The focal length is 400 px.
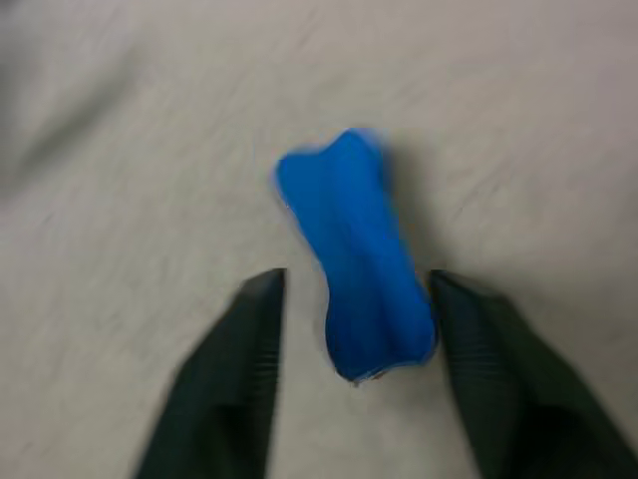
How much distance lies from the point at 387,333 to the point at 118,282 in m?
0.115

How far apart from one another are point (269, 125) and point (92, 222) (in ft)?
0.286

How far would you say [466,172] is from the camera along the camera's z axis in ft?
0.448

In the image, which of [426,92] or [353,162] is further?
[426,92]

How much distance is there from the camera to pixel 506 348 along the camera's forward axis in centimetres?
6.7

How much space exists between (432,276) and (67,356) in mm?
144

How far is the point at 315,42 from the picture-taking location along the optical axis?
0.560 ft

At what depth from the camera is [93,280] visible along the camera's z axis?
162 millimetres

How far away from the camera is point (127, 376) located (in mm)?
149

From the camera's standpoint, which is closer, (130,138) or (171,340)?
(171,340)

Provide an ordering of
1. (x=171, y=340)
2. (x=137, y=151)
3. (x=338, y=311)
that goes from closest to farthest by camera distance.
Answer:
(x=338, y=311)
(x=171, y=340)
(x=137, y=151)

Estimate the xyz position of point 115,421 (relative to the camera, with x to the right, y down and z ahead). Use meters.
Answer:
(-0.074, 0.068, 0.145)

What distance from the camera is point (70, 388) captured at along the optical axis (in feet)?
0.496

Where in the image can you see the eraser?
(354, 270)

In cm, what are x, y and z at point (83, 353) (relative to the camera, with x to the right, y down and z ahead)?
(-9.1, 4.5, 15.4)

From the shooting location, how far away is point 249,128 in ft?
0.546

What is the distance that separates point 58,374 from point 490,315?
0.527 feet

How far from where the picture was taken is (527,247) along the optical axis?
0.404 feet
